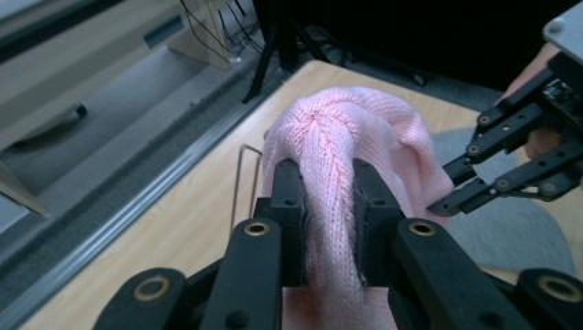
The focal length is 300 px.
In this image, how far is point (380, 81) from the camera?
2.132 ft

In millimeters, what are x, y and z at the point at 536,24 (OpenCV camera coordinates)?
(867, -500, 1050)

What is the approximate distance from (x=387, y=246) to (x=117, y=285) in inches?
19.22

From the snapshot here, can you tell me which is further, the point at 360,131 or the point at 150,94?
the point at 150,94

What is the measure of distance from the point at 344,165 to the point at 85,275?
52.2 cm

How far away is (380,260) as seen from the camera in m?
0.081

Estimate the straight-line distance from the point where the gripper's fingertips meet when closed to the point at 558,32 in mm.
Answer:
145

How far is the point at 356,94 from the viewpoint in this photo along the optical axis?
129 mm

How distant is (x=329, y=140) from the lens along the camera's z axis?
3.79 inches

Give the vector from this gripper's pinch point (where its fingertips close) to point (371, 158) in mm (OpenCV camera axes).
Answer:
(23, -10, 7)

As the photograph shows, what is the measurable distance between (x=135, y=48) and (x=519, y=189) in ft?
4.836

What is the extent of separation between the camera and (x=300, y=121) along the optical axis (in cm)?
10.7

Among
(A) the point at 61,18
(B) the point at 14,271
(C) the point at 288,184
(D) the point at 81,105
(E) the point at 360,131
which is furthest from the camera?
(D) the point at 81,105

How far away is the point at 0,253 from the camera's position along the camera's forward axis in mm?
1155

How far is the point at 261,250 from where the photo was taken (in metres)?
0.063

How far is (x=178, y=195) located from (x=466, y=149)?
1.503ft

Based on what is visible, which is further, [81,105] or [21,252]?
[81,105]

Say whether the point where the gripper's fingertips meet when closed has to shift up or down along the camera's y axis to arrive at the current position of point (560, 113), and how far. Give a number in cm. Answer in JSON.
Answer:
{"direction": "up", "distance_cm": 3.9}

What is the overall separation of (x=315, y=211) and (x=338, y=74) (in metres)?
0.641

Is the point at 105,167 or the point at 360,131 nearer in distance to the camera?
the point at 360,131

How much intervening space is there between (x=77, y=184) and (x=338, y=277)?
5.216ft

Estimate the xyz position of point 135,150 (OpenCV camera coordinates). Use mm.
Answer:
(-748, -70, 1420)

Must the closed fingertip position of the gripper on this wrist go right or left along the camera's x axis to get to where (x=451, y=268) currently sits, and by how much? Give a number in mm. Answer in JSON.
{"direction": "right", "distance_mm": 21}

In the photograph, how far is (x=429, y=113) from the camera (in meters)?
0.577

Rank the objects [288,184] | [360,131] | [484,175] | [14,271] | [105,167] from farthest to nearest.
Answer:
[105,167] → [14,271] → [484,175] → [360,131] → [288,184]

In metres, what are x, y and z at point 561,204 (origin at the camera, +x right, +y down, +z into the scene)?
(0.397, 0.058, 0.436)

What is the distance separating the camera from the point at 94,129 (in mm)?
1543
